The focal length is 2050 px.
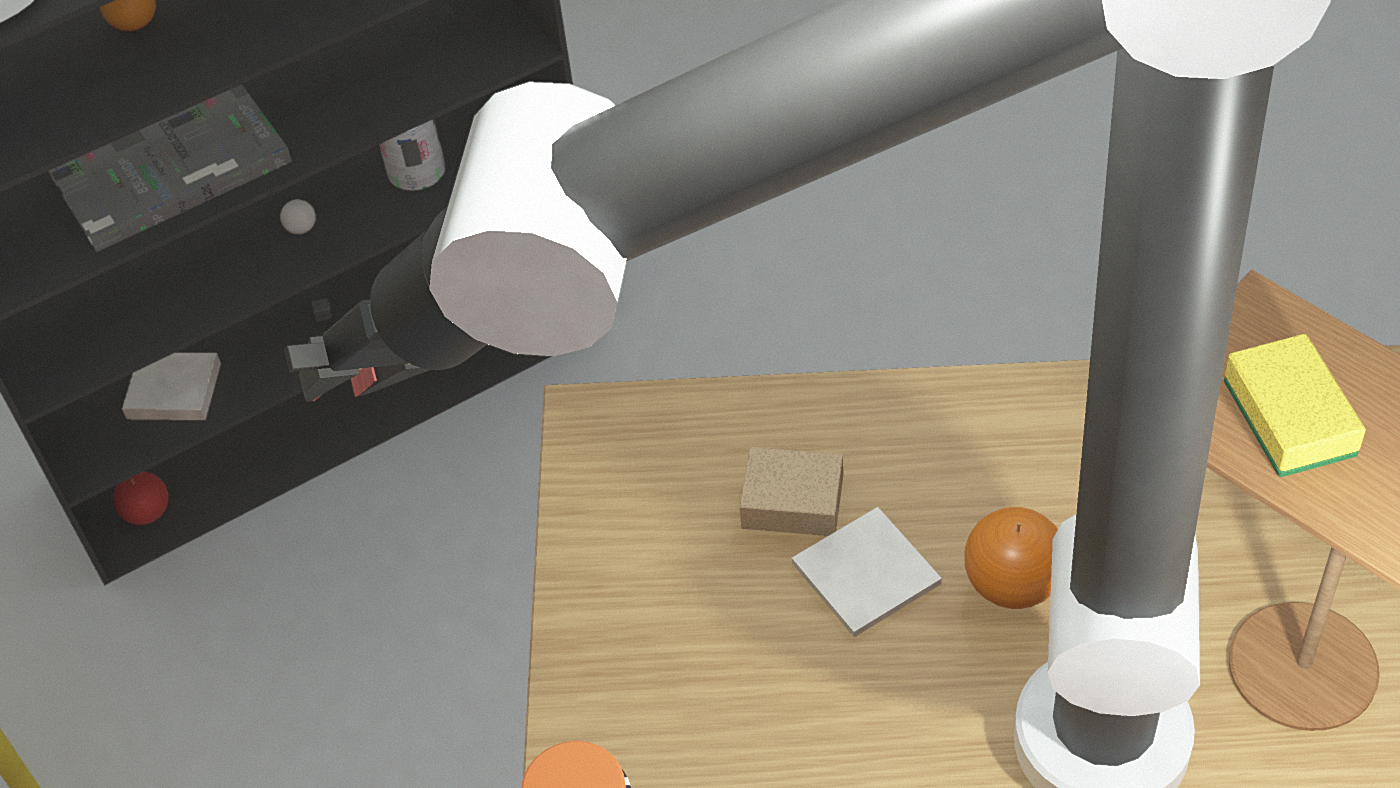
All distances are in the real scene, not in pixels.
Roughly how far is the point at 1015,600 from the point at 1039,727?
0.111 meters

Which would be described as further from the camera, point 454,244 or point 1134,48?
point 454,244

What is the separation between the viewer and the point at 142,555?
8.819 feet

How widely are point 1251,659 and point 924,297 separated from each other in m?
1.353

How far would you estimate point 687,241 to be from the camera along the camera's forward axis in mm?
2981

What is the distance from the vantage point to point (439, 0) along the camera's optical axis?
2562 mm

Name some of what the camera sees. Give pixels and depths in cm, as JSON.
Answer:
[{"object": "box", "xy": [791, 491], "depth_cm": 167.7}]

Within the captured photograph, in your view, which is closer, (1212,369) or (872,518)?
(1212,369)

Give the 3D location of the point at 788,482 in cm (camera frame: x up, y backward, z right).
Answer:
(-7.3, -168.3, 7.3)

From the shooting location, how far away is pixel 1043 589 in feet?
5.207

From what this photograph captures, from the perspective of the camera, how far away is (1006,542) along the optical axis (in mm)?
1583

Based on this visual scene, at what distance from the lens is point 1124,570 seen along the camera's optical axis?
4.271 ft

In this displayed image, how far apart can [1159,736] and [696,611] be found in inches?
14.81

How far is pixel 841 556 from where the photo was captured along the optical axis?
1662mm

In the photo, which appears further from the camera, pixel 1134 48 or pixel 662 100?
pixel 662 100

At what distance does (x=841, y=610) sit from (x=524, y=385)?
1.268m

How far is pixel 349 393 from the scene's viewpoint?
2.836 meters

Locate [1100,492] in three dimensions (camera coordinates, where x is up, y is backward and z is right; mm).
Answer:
(-60, -1257, 246)
